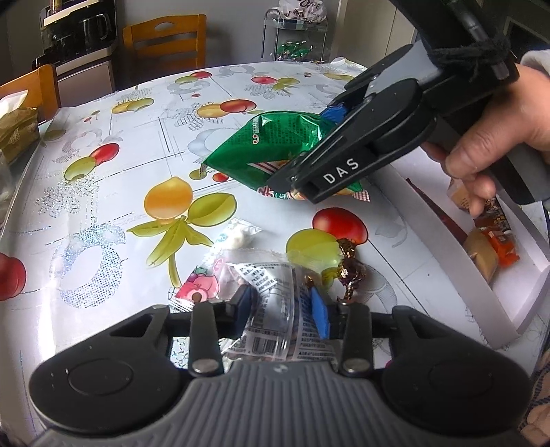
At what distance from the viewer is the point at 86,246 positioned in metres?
0.194

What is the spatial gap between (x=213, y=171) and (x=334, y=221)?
0.143 metres

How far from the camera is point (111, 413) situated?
0.116ft

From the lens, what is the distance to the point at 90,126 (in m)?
0.340

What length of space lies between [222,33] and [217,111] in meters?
1.176

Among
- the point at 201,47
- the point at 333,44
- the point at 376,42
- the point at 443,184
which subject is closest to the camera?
the point at 443,184

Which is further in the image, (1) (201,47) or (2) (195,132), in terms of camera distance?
(1) (201,47)

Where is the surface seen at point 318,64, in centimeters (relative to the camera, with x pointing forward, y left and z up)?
(64.1, -12.1, 49.5)

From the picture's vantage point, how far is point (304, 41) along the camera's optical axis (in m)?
1.207

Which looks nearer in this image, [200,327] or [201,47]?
[200,327]

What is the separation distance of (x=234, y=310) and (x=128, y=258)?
141 millimetres

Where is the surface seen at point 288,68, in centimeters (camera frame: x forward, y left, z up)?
(57.4, -2.8, 42.5)

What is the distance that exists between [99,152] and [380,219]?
381 mm

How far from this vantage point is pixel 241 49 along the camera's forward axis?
1.213 metres

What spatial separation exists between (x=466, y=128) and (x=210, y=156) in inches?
7.01

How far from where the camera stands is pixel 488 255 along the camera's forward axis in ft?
0.598

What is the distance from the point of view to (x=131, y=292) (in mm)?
174

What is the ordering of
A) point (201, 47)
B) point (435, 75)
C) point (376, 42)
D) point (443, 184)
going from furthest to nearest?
point (376, 42) > point (201, 47) > point (443, 184) > point (435, 75)

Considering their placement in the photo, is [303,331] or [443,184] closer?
[303,331]

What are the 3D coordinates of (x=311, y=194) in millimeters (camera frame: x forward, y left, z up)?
(143, -19, 20)

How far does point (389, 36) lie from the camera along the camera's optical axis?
1741mm

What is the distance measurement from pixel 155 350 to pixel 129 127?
396 millimetres

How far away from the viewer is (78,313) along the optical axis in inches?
5.99
